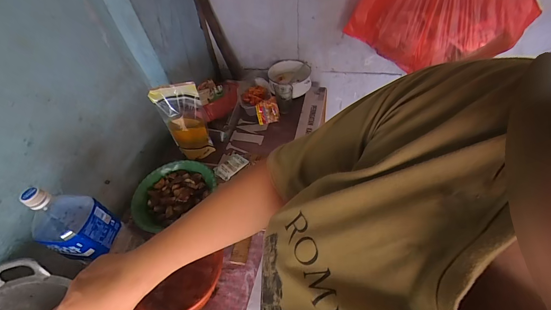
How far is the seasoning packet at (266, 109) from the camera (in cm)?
96.7
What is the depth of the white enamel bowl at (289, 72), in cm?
106.0
